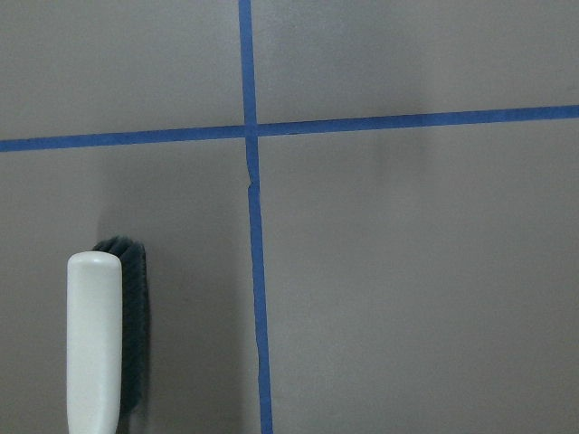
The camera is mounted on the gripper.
In camera coordinates, the brush at (x=95, y=343) has a depth of 30.3 cm.
The estimated depth of point (x=65, y=197) from the camera is 35.5 cm.
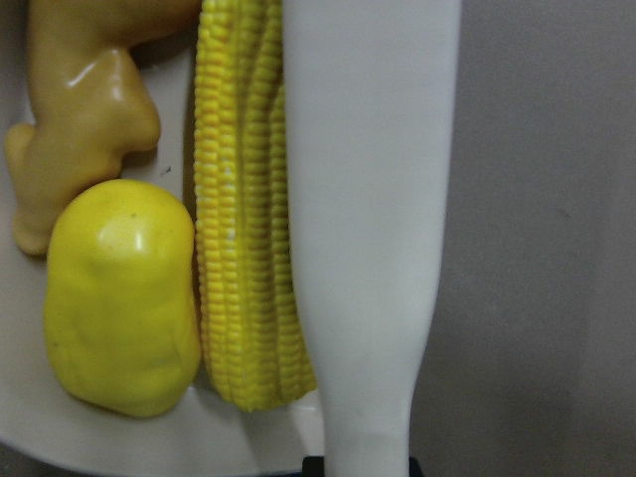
In camera coordinates, the white brush at (x=368, y=248) has a depth of 10.7 cm.
The estimated depth of the corn cob at (x=248, y=248) from the camera is 15.9 cm.
